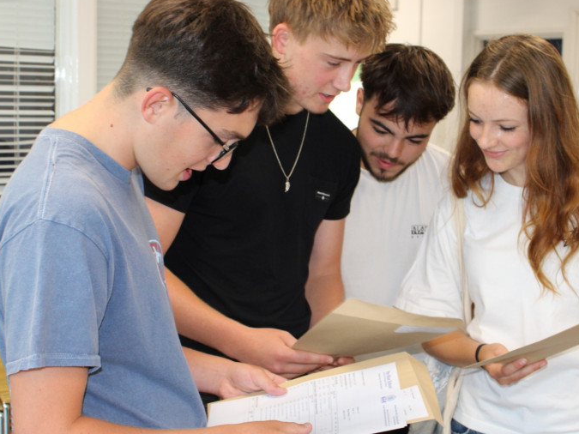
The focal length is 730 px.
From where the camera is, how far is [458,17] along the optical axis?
6376 millimetres

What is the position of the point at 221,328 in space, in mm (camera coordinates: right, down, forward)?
(-150, 246, 1627)

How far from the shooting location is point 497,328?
1611mm

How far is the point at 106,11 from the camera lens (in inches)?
136

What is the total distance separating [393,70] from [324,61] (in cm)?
41

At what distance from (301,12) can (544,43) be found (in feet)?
1.83

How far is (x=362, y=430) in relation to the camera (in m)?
1.19

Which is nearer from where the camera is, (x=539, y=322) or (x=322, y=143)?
(x=539, y=322)

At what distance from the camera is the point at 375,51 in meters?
1.79

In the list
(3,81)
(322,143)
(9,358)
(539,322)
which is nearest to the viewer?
(9,358)

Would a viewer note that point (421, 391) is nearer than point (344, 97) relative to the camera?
Yes

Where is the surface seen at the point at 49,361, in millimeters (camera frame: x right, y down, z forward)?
(-283, 171, 874)

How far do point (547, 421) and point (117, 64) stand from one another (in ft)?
8.83

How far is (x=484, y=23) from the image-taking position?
272 inches

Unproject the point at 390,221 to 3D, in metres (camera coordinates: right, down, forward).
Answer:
(0.30, 0.01, 2.16)

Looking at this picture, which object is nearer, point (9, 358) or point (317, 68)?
point (9, 358)

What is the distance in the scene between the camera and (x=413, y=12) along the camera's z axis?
19.3 ft

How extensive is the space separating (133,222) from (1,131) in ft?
8.38

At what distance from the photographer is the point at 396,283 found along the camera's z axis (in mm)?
2157

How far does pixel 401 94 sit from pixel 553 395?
898mm

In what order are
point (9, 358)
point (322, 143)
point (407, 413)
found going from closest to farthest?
point (9, 358)
point (407, 413)
point (322, 143)

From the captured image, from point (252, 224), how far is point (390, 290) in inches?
23.9

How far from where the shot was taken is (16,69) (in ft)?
11.0
